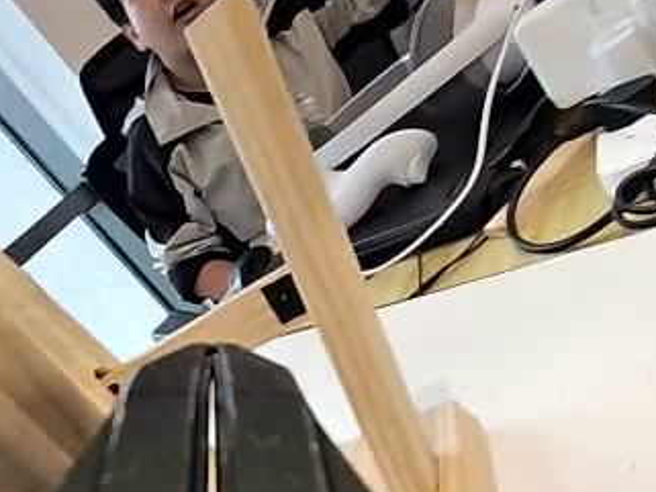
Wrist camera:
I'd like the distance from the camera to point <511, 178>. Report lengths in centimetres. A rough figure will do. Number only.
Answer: 53
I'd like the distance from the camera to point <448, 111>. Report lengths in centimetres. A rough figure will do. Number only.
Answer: 64
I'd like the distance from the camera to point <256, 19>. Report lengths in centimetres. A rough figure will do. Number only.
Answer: 20
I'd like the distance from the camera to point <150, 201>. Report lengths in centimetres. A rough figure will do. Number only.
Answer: 114
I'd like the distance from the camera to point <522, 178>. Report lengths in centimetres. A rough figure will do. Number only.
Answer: 52
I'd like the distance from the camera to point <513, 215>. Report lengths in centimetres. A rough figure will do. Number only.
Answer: 49
